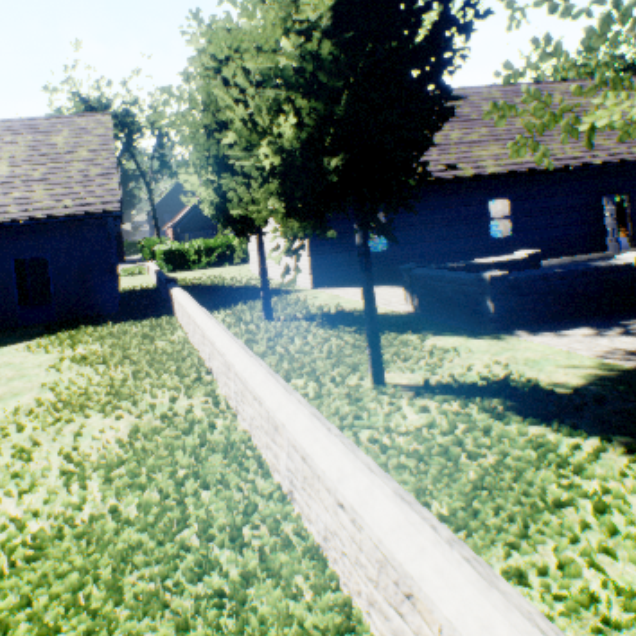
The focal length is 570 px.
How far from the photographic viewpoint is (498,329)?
11.6m

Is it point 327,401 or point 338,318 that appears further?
point 338,318

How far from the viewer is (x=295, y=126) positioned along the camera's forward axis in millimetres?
7141

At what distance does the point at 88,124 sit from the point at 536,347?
61.5 feet

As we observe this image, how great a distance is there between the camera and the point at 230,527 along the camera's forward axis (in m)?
4.85

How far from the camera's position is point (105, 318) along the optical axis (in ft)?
58.0

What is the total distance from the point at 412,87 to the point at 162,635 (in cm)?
722

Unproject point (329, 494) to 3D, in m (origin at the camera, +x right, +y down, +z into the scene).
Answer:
(0.04, 1.15, 4.09)

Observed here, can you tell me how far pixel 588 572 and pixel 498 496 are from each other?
1007mm

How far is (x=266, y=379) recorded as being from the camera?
607 cm

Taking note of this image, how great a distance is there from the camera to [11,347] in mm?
13881

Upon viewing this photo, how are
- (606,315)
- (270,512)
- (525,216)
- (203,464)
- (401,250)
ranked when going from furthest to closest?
1. (525,216)
2. (401,250)
3. (606,315)
4. (203,464)
5. (270,512)

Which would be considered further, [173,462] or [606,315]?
[606,315]

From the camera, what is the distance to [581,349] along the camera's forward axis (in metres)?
9.86

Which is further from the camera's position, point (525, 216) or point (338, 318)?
point (525, 216)

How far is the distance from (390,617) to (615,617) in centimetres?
129

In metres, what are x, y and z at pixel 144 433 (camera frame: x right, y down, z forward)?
(-2.17, 1.40, 7.08)

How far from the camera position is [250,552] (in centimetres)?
444

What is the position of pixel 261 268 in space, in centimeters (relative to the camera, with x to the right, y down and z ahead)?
(-148, -130, 1445)

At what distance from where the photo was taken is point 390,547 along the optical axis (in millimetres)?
3140

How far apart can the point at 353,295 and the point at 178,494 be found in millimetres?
13147

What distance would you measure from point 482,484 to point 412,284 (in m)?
9.31

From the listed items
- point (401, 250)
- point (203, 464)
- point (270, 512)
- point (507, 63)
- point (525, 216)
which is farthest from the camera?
point (525, 216)
